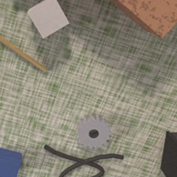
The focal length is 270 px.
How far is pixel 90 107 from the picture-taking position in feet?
1.193

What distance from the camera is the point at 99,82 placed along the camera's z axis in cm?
35.2

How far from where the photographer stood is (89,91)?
1.164 feet

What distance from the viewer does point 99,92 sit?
0.357 meters

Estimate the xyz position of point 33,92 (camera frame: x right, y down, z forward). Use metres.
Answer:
(-0.070, 0.006, 0.345)

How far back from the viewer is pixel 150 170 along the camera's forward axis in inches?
16.24

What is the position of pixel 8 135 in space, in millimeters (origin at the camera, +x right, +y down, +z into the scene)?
(-108, 64, 362)

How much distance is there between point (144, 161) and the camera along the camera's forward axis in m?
0.405

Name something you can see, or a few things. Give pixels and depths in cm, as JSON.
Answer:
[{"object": "gear", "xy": [95, 136], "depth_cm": 36.8}, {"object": "block", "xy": [48, 16], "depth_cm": 28.2}]

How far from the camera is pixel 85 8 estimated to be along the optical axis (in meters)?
0.316

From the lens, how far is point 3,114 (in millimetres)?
350

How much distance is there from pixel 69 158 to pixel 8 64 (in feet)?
0.506
